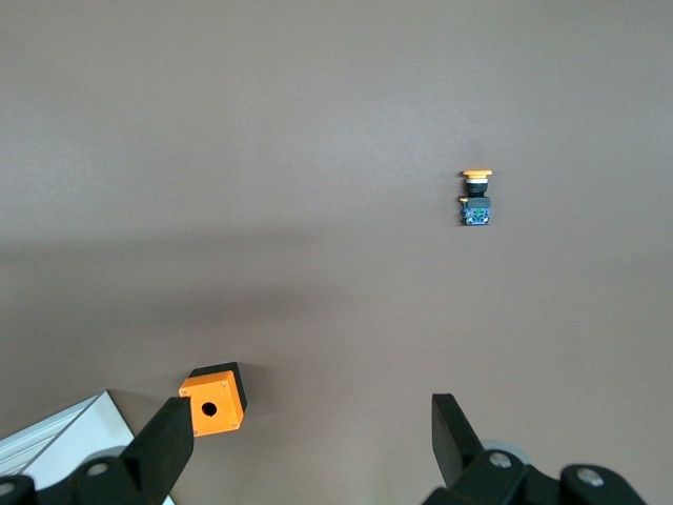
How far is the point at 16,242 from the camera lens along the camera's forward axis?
592 millimetres

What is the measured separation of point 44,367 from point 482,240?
69.9 centimetres

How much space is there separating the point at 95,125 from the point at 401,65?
435mm

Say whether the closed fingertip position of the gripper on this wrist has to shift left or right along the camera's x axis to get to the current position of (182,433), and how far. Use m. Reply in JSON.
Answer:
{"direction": "left", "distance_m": 0.043}

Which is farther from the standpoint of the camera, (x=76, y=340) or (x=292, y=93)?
(x=76, y=340)

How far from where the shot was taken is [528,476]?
10.0 cm

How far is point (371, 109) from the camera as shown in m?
0.57

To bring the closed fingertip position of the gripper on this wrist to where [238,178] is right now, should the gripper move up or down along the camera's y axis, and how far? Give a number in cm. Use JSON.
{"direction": "up", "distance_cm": 16.8}

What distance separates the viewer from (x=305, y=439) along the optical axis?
65.6cm

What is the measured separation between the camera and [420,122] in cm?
57.3

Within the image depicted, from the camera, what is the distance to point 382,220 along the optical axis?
0.60 meters

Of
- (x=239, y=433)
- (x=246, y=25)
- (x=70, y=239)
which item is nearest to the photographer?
(x=246, y=25)

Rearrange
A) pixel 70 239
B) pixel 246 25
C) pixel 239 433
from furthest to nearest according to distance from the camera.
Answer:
1. pixel 239 433
2. pixel 70 239
3. pixel 246 25

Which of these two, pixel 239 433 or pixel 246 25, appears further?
pixel 239 433

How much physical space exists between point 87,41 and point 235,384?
1.699 ft

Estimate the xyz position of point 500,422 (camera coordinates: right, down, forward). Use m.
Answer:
(0.262, 0.274, 0.657)

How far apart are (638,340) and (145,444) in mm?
747

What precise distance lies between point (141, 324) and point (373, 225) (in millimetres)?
383

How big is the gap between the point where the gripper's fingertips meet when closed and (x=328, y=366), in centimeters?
48.5

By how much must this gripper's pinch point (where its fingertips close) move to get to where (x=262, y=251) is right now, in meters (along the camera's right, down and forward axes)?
(-0.102, -0.063, 0.437)

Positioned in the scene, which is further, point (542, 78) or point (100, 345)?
point (100, 345)

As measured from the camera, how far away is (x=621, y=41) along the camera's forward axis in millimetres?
557

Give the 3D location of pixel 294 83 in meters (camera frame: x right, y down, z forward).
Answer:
(-0.061, -0.236, 0.560)

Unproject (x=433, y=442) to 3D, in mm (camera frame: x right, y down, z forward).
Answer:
(34, 67, 145)

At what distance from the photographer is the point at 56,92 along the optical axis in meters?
0.56

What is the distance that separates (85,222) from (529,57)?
26.52 inches

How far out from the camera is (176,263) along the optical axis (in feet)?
1.97
